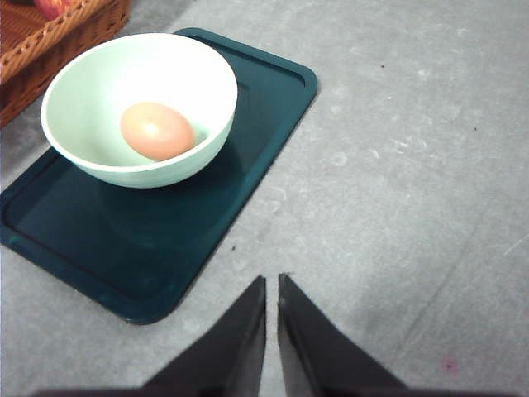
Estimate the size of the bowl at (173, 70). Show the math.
Actual span ≈ 12.3 cm
Edges: (41, 110), (234, 110)
Span in pixels = 234 − 41 = 193 px
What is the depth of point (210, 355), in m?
0.077
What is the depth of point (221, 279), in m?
0.259
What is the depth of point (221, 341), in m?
0.083
